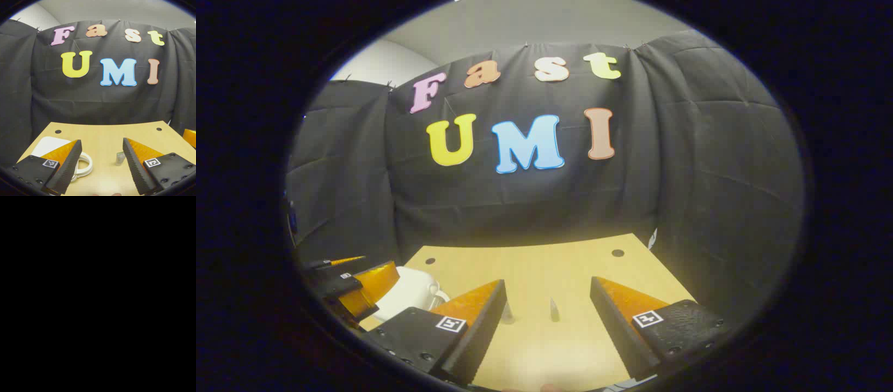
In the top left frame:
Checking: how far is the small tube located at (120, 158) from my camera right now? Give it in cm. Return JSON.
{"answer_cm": 34.7}
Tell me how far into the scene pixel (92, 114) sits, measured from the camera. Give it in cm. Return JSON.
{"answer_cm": 111.4}
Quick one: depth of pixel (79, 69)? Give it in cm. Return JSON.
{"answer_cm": 103.6}
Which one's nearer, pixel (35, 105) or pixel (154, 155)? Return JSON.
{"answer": "pixel (154, 155)"}
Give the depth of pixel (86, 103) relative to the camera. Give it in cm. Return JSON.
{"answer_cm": 110.0}
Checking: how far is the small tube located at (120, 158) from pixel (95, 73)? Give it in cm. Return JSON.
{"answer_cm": 96.5}
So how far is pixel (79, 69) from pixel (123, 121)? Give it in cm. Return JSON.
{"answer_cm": 90.2}
